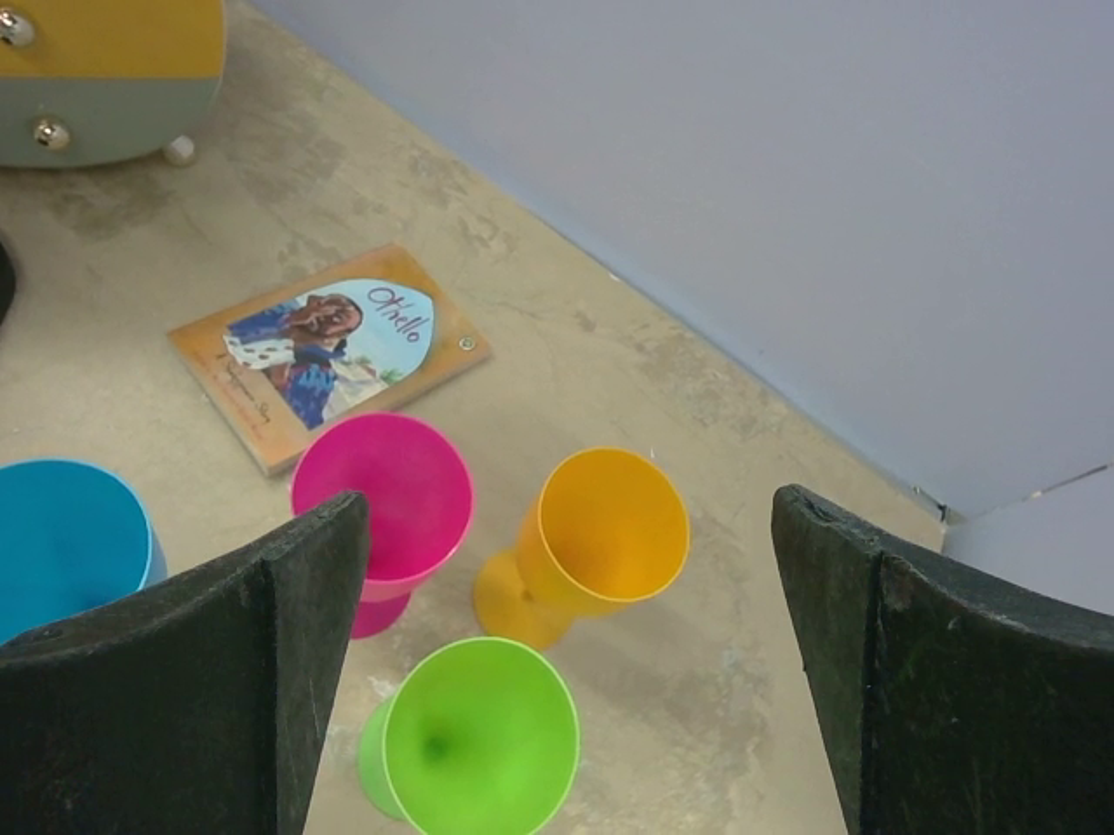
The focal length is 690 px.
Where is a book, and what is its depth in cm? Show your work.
Location: (354, 340)
Endpoints: (216, 406), (438, 287)
Apparent size = √((438 - 216)² + (406 - 287)²) = 252 px
Physical size ≈ 19.8 cm
Distance = focal length · physical size / apparent size = 690 · 19.8 / 252 = 54.2 cm
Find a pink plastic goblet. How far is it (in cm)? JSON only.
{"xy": [389, 456], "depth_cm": 35.4}
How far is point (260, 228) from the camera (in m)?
0.546
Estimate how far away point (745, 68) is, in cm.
50.0
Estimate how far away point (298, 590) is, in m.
0.112
